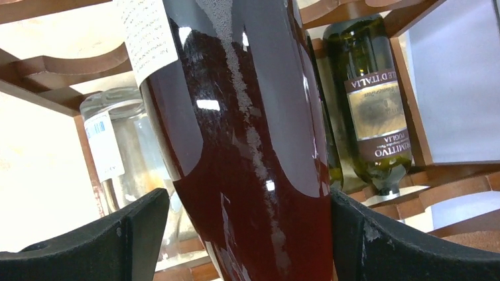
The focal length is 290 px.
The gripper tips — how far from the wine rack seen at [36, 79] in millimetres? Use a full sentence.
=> The gap between the jaw tips and the wine rack seen at [36, 79] is about 216 mm.
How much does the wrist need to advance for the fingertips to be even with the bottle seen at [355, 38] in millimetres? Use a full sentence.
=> The fingertips would draw level with the bottle seen at [355, 38] after a forward move of 248 mm.
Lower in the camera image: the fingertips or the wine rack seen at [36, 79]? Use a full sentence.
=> In the camera image, the fingertips appear lower than the wine rack seen at [36, 79].
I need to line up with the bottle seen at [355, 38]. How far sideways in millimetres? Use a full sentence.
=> The TCP must translate sideways to align with the bottle seen at [355, 38], by 129 mm right.
